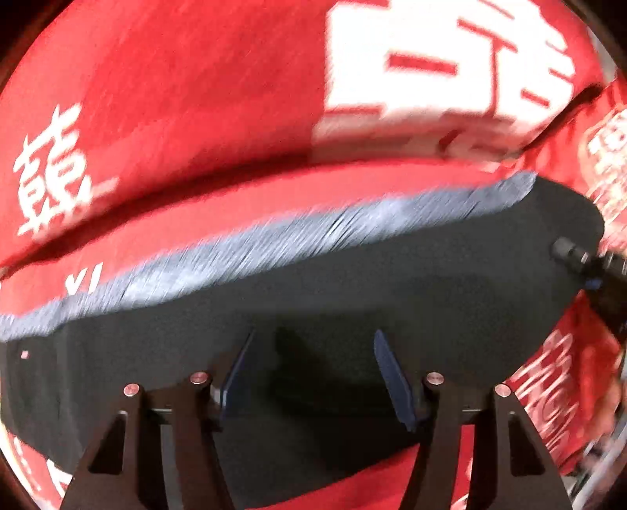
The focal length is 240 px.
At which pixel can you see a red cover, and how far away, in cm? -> [175, 118], 11.3 cm
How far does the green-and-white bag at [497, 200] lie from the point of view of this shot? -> I don't see a green-and-white bag.
